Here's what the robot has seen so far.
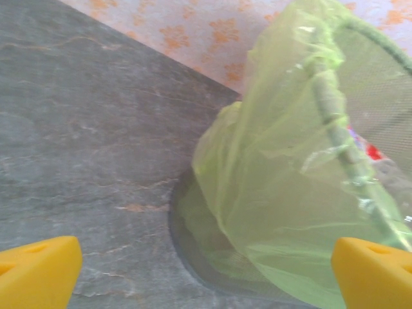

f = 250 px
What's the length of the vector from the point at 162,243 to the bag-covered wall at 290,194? 244 mm
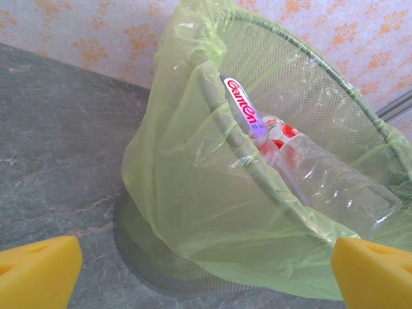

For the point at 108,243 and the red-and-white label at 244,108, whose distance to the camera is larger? the point at 108,243
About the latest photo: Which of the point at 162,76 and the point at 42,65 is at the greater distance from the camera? the point at 42,65
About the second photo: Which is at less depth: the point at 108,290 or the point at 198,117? the point at 198,117
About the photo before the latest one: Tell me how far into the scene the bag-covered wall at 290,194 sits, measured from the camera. 141 mm
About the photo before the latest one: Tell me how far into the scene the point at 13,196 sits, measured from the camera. 278 mm
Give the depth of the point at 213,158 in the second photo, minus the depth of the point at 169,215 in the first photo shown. -229 mm
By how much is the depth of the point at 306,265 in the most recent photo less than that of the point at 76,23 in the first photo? 288 mm
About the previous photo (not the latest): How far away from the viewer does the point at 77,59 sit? 392 mm
